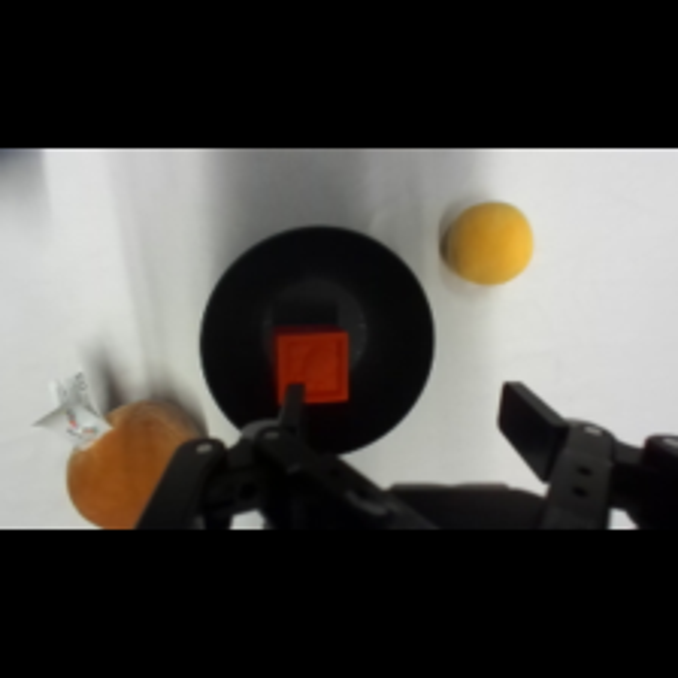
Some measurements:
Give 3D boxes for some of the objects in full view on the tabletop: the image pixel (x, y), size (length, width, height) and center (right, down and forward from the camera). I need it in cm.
yellow ball: [491, 243], [5.8, 5.6, 5.2], [11.6, -7.7, 30.0] cm

